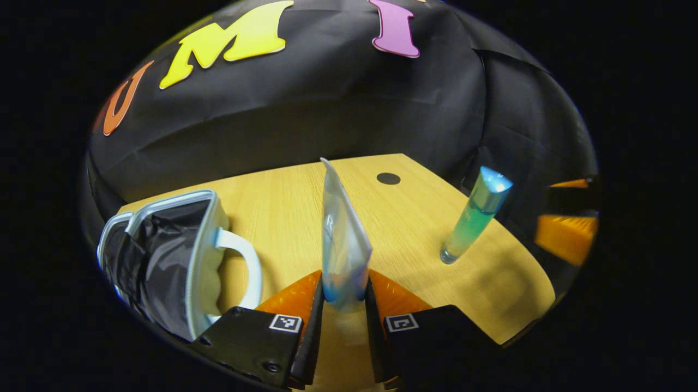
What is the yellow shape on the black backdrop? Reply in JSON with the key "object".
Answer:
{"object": "letter M"}
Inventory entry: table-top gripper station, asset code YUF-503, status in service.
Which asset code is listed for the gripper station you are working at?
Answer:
The listed asset code is YUF-503.
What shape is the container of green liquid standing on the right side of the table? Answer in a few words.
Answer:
A tall, slim cylinder
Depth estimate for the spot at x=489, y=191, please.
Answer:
120 mm
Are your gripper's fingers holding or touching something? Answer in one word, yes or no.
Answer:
Yes
